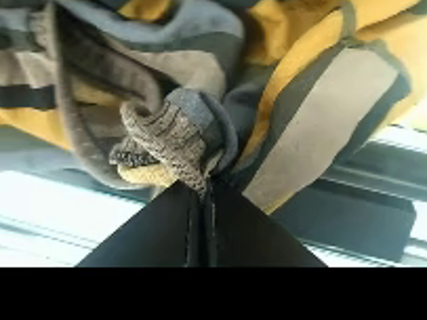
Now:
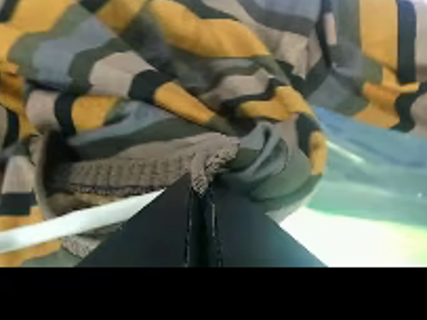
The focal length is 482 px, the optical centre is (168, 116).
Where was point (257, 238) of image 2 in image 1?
on the gripper
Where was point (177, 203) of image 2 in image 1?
on the gripper
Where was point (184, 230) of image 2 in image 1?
on the gripper
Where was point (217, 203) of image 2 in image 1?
on the gripper
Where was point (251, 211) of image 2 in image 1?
on the gripper
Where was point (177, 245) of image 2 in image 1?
on the gripper
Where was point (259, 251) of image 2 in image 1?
on the gripper
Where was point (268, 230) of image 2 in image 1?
on the gripper
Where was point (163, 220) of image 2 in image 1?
on the gripper
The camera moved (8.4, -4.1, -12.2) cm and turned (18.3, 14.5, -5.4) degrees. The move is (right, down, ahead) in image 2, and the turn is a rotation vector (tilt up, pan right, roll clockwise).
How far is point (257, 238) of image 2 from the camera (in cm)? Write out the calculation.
In image 1: it moves with the camera, so can't triangulate
Depth ≈ 11.3 cm
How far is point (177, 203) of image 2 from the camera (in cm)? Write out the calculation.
In image 1: it moves with the camera, so can't triangulate
Depth ≈ 13.5 cm
